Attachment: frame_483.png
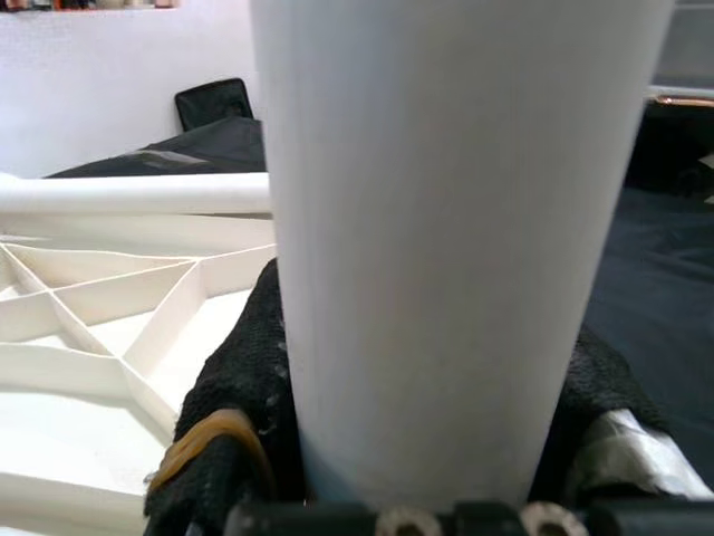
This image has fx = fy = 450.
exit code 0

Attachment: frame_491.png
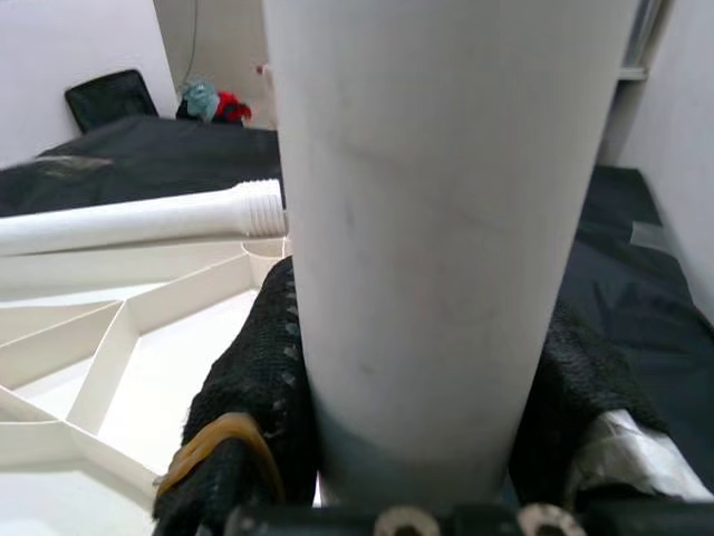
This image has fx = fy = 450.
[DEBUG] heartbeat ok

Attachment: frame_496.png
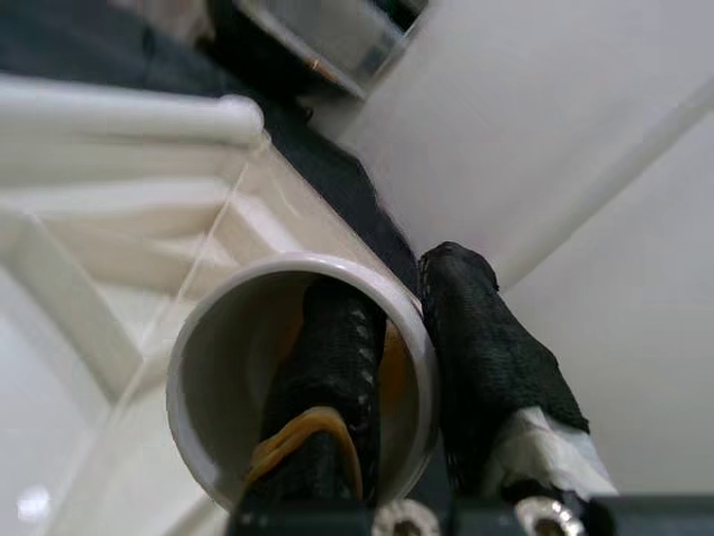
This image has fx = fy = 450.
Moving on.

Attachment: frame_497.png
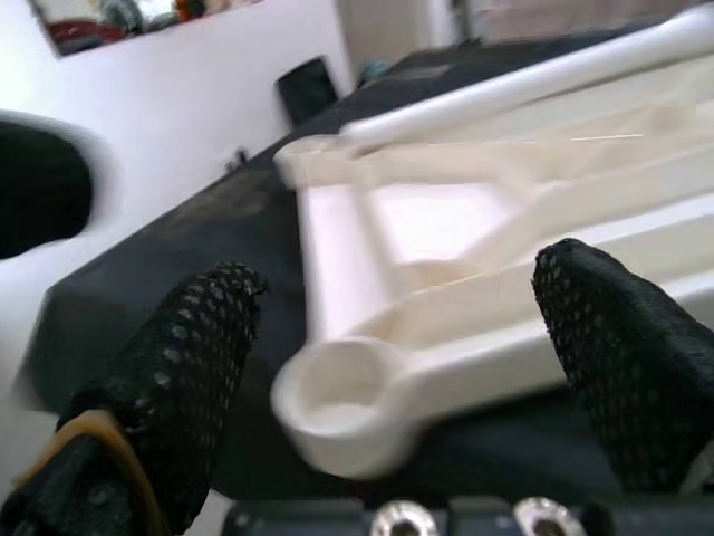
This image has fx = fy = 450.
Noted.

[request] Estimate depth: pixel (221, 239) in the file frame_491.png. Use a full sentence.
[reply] From where the picture was taken, pixel (221, 239) in the file frame_491.png is about 0.382 m away.
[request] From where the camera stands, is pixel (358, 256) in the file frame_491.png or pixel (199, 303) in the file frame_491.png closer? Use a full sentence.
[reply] Pixel (358, 256) in the file frame_491.png and pixel (199, 303) in the file frame_491.png differ in depth, and the closer of them is pixel (358, 256) in the file frame_491.png.
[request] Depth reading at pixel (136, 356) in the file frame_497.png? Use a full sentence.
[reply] Seen from the camera, pixel (136, 356) in the file frame_497.png lies at a depth of 0.065 m.
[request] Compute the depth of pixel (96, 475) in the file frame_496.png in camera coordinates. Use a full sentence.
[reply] The range from the camera to pixel (96, 475) in the file frame_496.png is 0.190 m.
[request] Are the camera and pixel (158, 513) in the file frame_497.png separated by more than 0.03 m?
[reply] Yes.
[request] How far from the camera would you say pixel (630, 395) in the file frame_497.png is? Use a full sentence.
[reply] Pixel (630, 395) in the file frame_497.png has a depth from the camera of 0.068 m.
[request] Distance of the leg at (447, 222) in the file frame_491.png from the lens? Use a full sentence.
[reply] The depth of the leg at (447, 222) in the file frame_491.png is 0.052 m.
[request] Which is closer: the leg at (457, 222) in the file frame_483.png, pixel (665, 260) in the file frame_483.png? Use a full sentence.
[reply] The leg at (457, 222) in the file frame_483.png and pixel (665, 260) in the file frame_483.png differ in depth, and the closer of them is the leg at (457, 222) in the file frame_483.png.
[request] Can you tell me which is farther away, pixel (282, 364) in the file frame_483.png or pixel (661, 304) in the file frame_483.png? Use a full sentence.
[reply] Of pixel (282, 364) in the file frame_483.png and pixel (661, 304) in the file frame_483.png, the more remote from the camera is pixel (661, 304) in the file frame_483.png.
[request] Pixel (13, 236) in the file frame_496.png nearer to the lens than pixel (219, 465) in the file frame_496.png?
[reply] No.
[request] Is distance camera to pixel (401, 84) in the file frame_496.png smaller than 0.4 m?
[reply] No.
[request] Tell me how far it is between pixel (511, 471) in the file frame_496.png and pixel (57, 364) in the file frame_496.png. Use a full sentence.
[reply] The real-world distance between pixel (511, 471) in the file frame_496.png and pixel (57, 364) in the file frame_496.png is approximately 0.214 m.
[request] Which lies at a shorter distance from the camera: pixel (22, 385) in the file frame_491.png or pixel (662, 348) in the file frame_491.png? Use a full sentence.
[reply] The nearer to the camera, of pixel (22, 385) in the file frame_491.png and pixel (662, 348) in the file frame_491.png, is pixel (22, 385) in the file frame_491.png.
